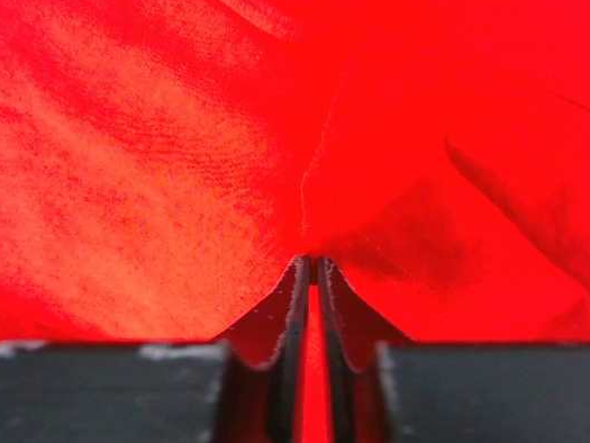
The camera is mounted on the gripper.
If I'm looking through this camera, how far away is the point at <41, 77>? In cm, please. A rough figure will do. 14 cm or so.
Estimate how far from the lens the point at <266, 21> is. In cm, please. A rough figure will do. Somewhere near 12 cm.
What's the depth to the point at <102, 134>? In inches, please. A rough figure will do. 6 in from the camera.
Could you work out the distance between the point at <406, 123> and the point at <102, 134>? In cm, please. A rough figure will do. roughly 10 cm
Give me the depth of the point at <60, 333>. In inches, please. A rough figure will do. Close to 7 in.
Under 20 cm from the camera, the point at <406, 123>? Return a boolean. true
